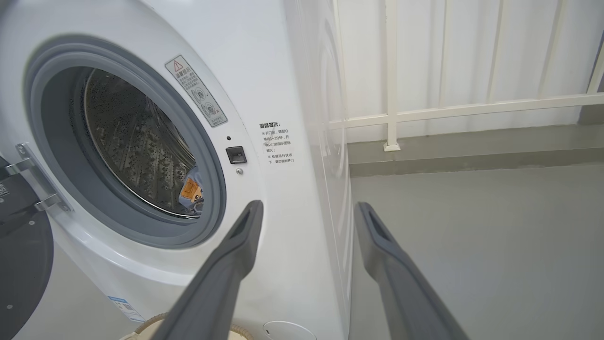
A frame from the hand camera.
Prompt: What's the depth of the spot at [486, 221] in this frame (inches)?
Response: approx. 27.1 in

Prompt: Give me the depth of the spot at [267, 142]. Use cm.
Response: approx. 24.3 cm

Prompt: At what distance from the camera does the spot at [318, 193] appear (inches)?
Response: approx. 10.5 in

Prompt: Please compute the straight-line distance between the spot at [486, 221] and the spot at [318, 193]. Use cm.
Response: approx. 69.5 cm

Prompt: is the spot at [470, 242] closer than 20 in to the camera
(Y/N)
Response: N

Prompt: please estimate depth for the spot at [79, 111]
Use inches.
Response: approx. 15.2 in

